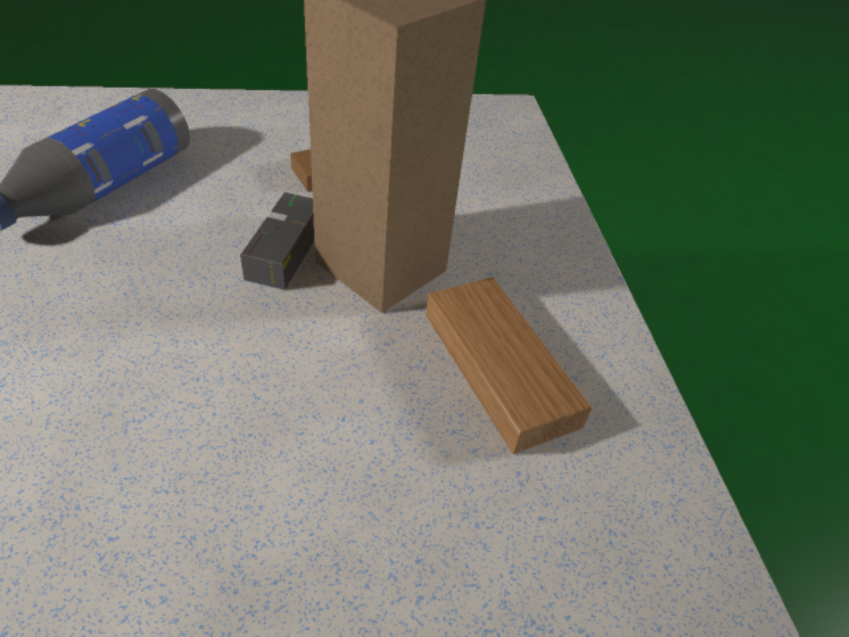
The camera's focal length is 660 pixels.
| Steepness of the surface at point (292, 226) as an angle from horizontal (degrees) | 0 |
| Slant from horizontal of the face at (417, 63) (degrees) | 90 |
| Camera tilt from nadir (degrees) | 44 |
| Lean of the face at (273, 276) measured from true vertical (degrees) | 0 |
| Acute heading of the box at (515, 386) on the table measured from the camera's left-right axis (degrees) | 65 |
